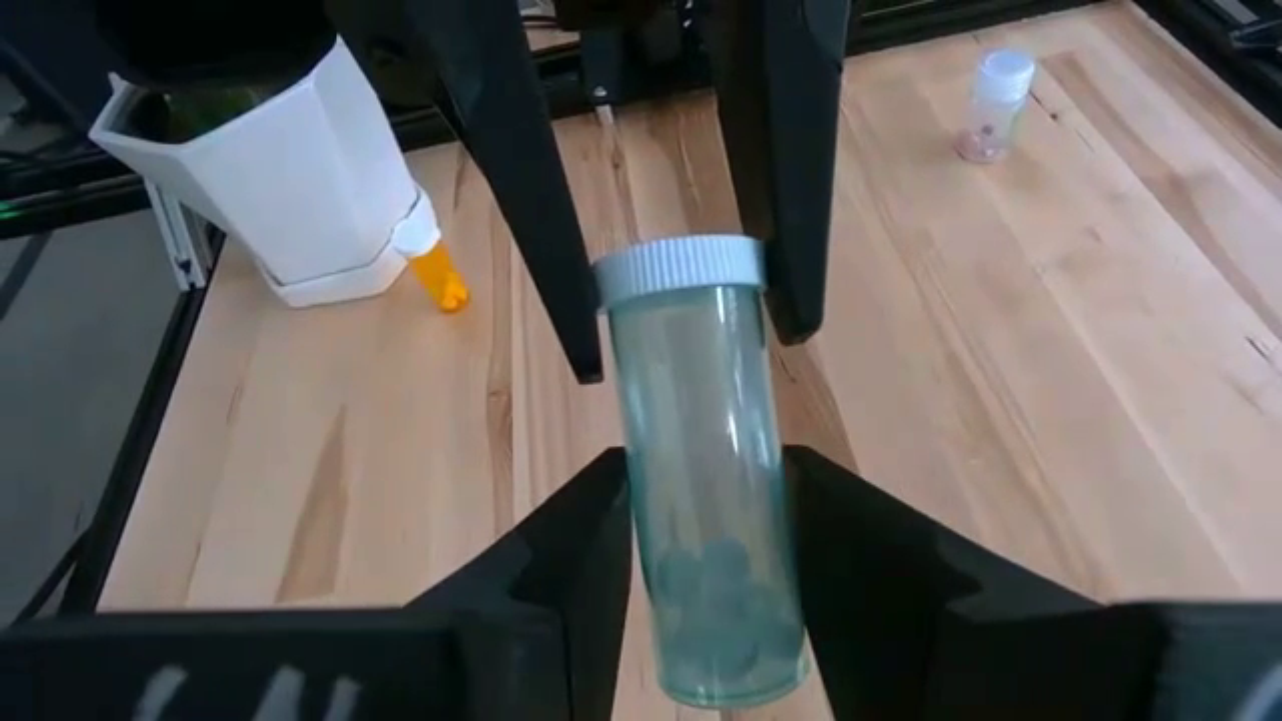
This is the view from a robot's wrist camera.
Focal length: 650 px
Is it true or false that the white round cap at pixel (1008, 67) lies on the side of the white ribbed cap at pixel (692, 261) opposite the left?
true
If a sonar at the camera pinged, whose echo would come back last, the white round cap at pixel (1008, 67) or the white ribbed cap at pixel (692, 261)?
the white round cap
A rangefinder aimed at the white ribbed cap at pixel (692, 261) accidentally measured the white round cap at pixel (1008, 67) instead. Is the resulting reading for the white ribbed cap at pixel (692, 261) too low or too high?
too high
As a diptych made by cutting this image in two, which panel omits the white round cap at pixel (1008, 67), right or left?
left
